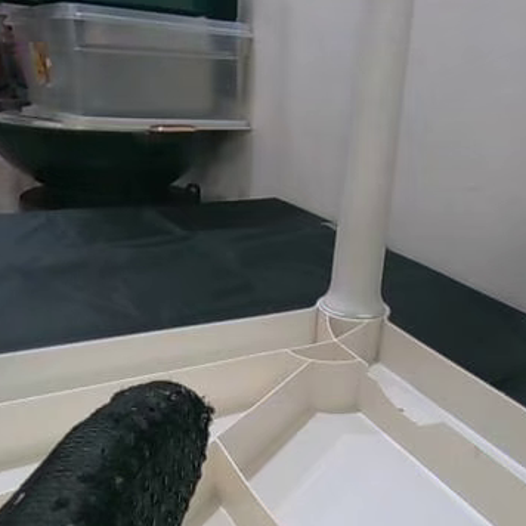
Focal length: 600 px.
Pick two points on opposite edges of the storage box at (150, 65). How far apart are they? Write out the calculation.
True size: about 32.2 cm
Edges: (24, 55), (243, 73)
Size in the image = sqrt((243 - 24)^2 + (73 - 55)^2) = 220 px
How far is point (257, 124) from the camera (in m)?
0.913
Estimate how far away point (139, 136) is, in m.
0.833
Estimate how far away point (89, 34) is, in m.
0.771
